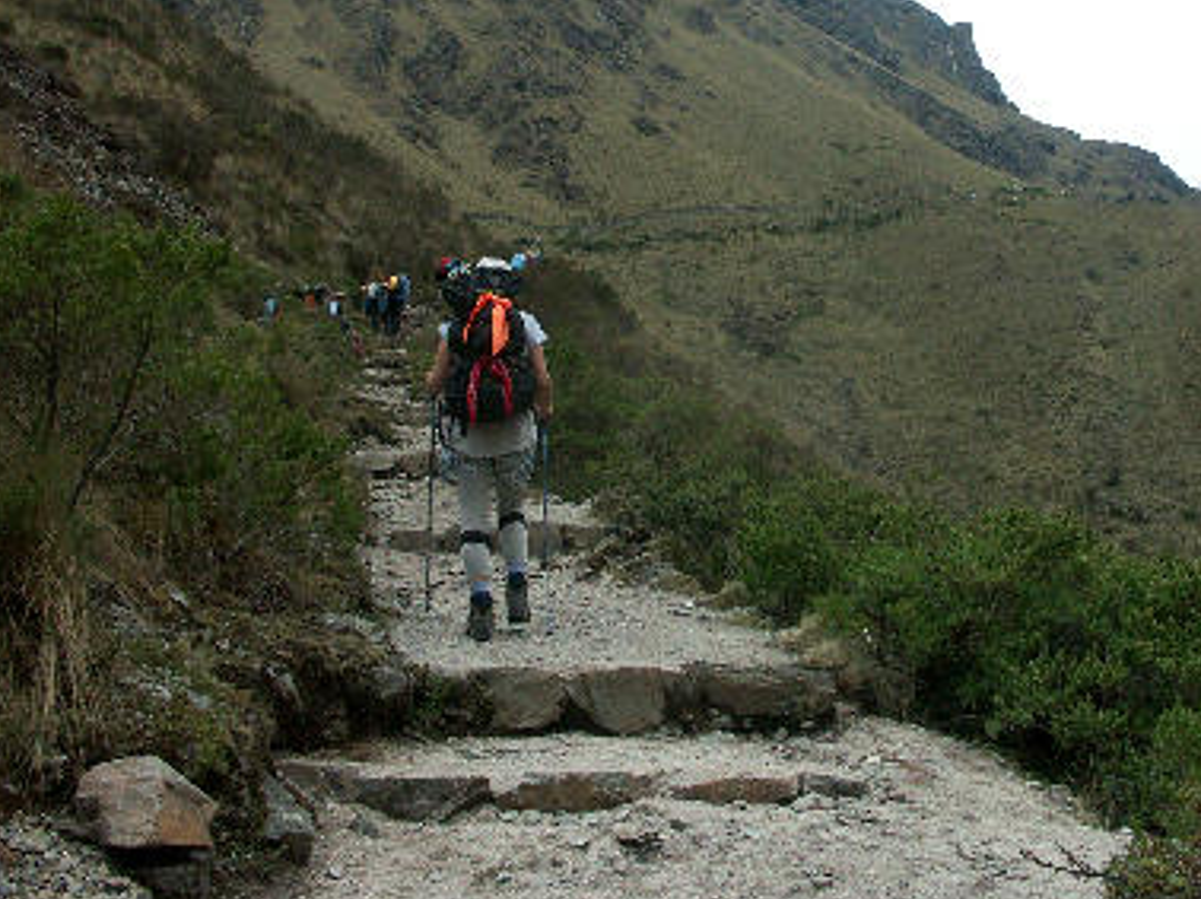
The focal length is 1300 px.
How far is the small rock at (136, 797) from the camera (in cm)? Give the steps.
Opposite edges: (72, 804), (217, 804)
Physical size ≈ 37.5 cm
Size in the image = 217 − 72 = 145 px
Distance = focal length × physical size / size in the image = 1300 × 37.5 / 145 = 336.2 cm
